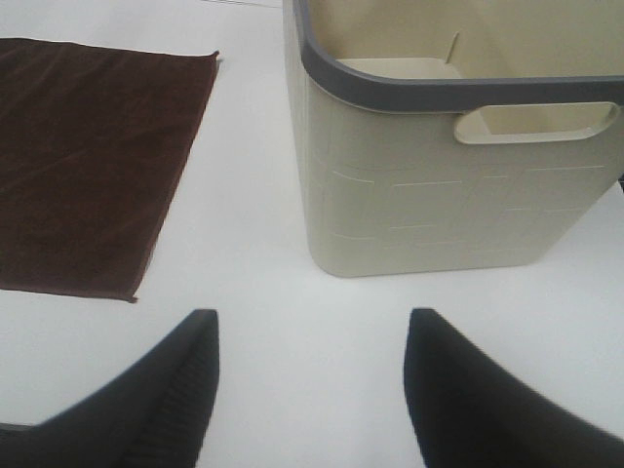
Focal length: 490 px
does the gripper need to shift right to line up with the towel located at (89, 157)
Options: Yes | No
=> No
Is the towel located at (89, 157) beyond where the jaws end up after a 0.21 metres advance along their pointing direction?
Options: Yes | No
=> Yes
